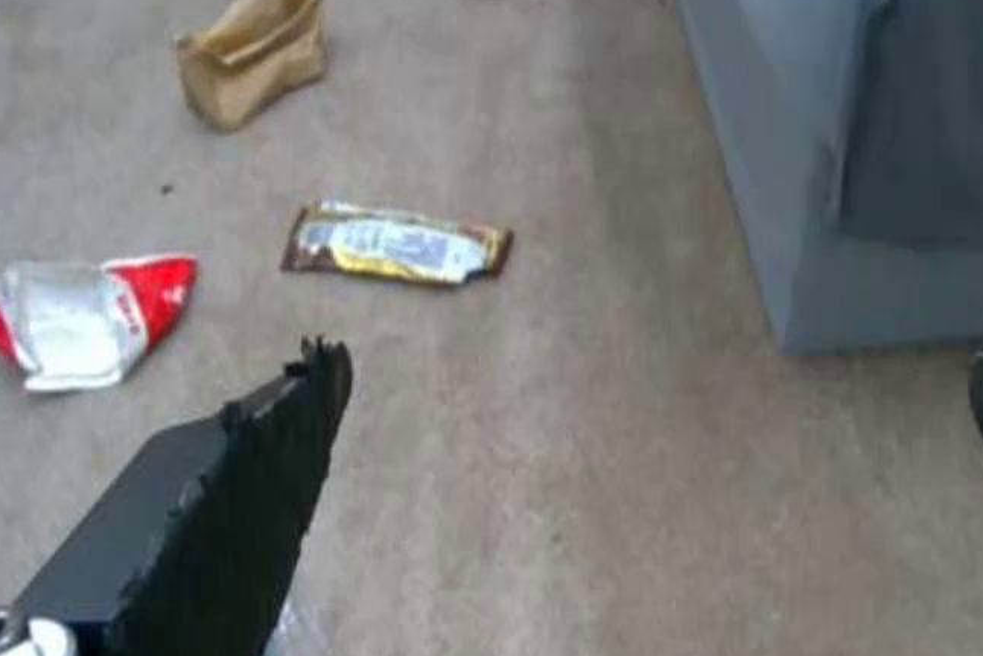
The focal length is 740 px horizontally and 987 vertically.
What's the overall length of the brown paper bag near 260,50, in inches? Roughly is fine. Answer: approx. 7 inches
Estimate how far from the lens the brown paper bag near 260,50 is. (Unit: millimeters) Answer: approx. 821 millimeters
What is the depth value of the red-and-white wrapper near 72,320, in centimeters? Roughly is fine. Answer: approx. 61 centimeters
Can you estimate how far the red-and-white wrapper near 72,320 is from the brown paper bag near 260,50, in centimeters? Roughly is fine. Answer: approx. 32 centimeters
